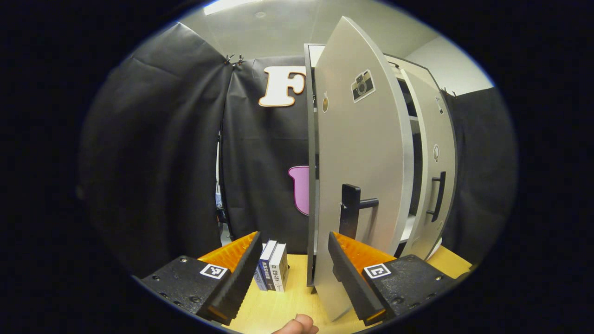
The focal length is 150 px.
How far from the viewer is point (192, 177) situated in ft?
1.694

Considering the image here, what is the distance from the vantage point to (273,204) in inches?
27.95

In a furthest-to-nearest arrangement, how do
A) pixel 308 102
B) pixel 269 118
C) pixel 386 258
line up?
1. pixel 269 118
2. pixel 308 102
3. pixel 386 258

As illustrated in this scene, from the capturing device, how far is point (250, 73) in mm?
654

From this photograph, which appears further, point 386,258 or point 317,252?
point 317,252

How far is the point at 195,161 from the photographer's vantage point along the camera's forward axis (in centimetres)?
53.0

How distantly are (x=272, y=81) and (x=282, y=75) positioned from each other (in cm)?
7.0

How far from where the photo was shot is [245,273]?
0.077 meters

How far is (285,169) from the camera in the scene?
69.6cm

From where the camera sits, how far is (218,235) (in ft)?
1.987

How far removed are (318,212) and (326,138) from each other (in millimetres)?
204

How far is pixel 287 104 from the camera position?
650 mm

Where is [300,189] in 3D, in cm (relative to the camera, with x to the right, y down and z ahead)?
(2.1, 11.1, 69.5)

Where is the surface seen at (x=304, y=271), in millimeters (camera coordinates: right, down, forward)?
(41, 588, 580)

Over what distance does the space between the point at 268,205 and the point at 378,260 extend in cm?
67.4

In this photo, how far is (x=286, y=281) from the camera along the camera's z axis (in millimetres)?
498

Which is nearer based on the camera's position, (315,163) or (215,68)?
(315,163)

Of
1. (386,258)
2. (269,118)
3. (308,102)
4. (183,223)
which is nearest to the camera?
(386,258)

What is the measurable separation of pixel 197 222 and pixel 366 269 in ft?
2.277

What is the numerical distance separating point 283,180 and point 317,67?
0.554 meters

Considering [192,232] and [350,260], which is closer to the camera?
[350,260]

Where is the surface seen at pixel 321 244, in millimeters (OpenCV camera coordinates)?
(65, 222, 333)

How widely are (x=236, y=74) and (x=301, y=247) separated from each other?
1214 millimetres
